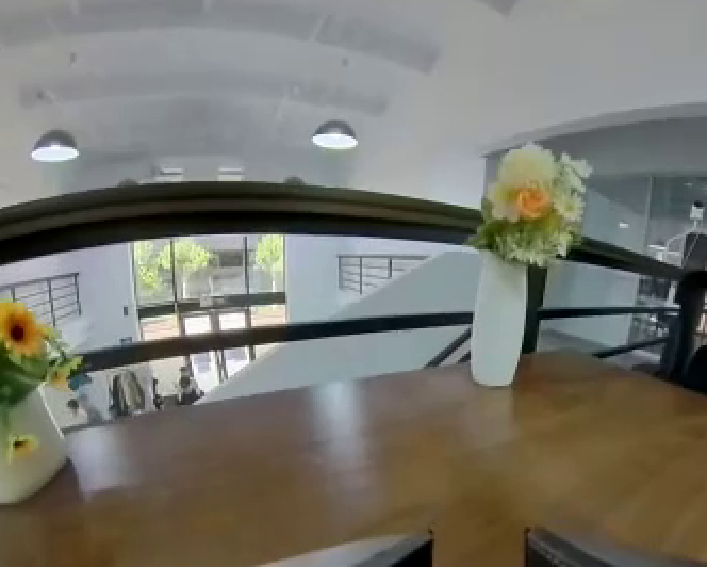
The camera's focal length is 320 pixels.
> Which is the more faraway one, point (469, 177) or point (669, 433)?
Point (469, 177)
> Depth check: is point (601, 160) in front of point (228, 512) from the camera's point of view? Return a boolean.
False
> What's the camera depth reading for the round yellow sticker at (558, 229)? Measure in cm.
Not visible
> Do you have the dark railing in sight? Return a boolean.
True
